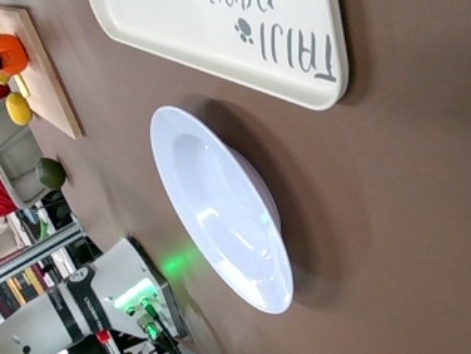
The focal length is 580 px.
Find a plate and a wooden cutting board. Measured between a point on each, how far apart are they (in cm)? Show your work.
Plate: pixel (219, 194), depth ≈ 57.5 cm
Wooden cutting board: pixel (49, 103), depth ≈ 107.3 cm
Offset across the image ≈ 36.0 cm
Depth offset = 107.3 - 57.5 = 49.8 cm
Straight-line distance = √(offset across the image² + depth offset²) = √(36.0² + 49.8²) = 61.4 cm
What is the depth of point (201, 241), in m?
0.628
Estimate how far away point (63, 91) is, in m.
0.992
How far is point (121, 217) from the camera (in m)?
1.103
